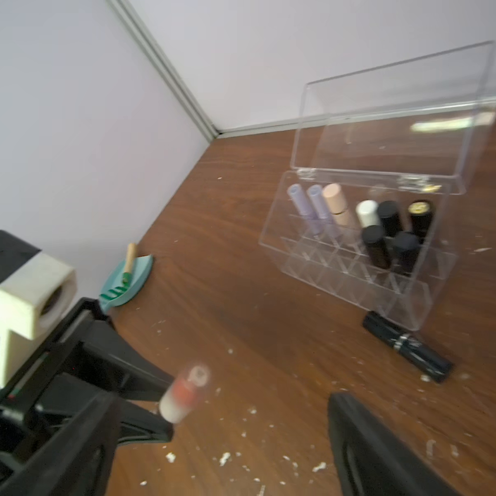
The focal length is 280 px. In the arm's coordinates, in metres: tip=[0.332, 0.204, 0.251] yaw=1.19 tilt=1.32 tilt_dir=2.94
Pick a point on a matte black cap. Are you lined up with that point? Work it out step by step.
Matte black cap: pixel (389, 207)
Where the gripper would land if lowered straight down: (370, 495)
Offset right in the picture ~ 0.109 m
Offset up in the picture ~ 0.192 m
Picture right, in the arm's axes = (cos(yaw), sin(yaw)) = (cos(1.19), sin(1.19)) = (0.372, 0.928)
Picture up, in the arm's axes = (-sin(yaw), cos(yaw)) = (-0.928, 0.372)
Move = offset right * picture right + offset up * picture up = 0.109 * (0.372, 0.928) + 0.192 * (-0.928, 0.372) = (-0.138, 0.173) m
New position = tip + move = (0.332, 0.204) + (-0.138, 0.173) = (0.194, 0.377) m
Distance to move = sqrt((-0.138)**2 + 0.173**2) = 0.221 m
Lined up (within 0.02 m)? 0.221 >= 0.02, so no
